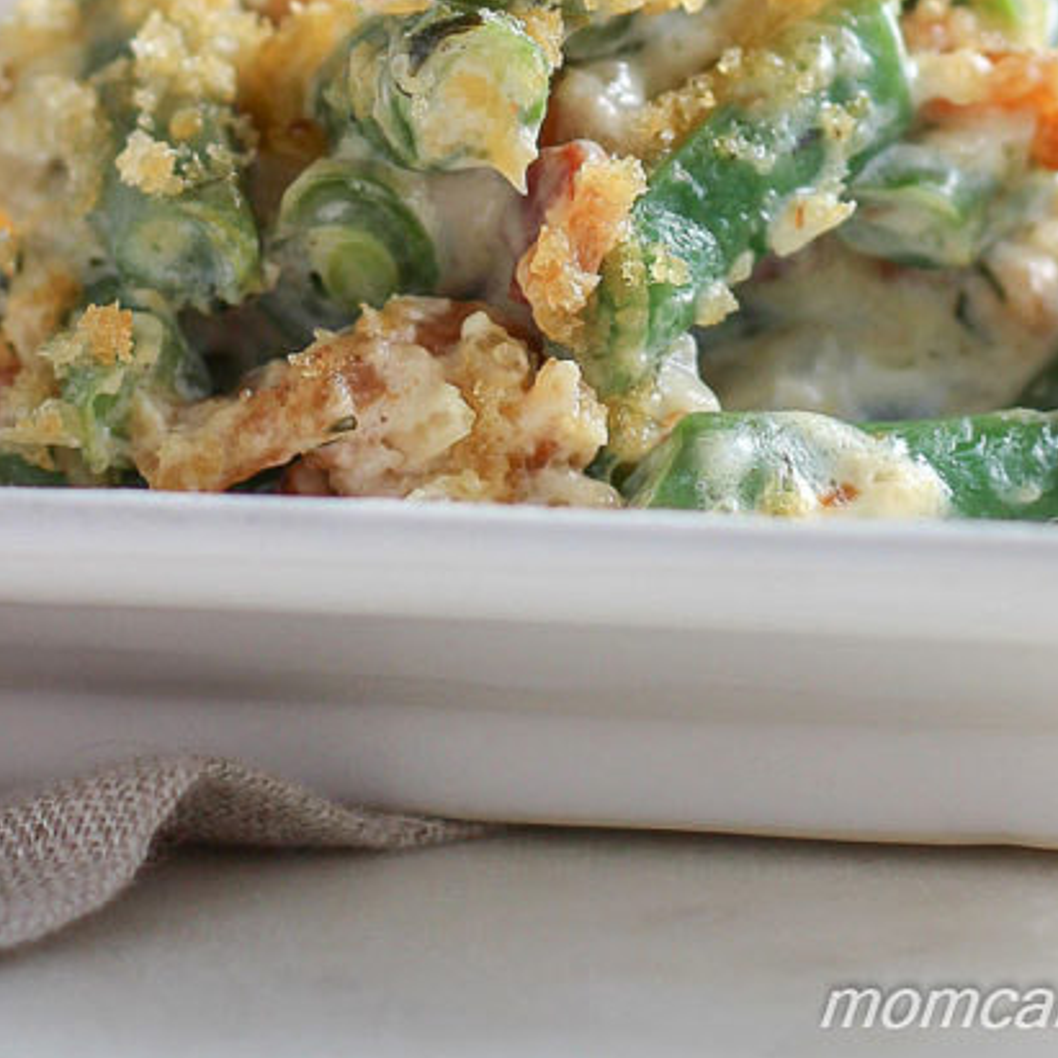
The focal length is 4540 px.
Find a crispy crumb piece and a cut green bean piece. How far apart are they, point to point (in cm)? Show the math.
Crispy crumb piece: pixel (395, 415), depth ≈ 26.0 cm
Cut green bean piece: pixel (1015, 464), depth ≈ 26.4 cm
Difference in the image plane ≈ 3.6 cm
Depth difference = 26.4 − 26.0 = 0.4 cm
Total distance = √(difference in the image plane² + depth difference²) = √(3.6² + 0.4²) = 3.6 cm
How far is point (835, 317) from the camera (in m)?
0.279
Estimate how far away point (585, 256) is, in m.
0.263
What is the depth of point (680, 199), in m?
0.268
